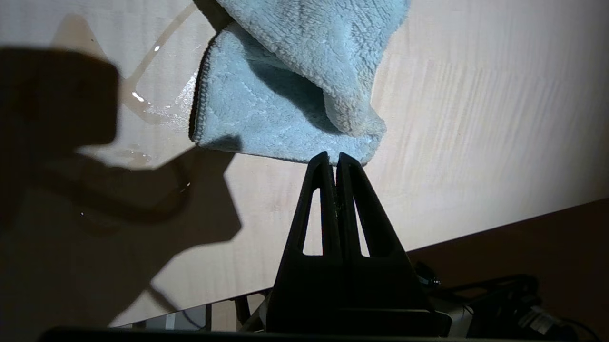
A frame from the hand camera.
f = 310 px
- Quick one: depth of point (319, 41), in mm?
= 165
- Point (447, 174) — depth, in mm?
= 364
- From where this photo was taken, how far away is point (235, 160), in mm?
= 224
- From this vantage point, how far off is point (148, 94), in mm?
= 186
